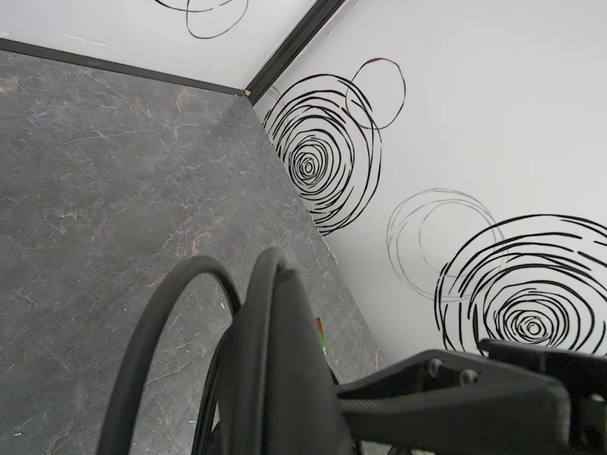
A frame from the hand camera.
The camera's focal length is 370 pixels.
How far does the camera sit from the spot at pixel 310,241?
approximately 756 mm
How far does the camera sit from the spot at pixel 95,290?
approximately 371 mm
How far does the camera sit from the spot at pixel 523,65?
approximately 662 mm
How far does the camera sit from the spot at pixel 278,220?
approximately 707 mm
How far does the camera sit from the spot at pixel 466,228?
approximately 719 mm
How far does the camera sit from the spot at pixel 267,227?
approximately 667 mm
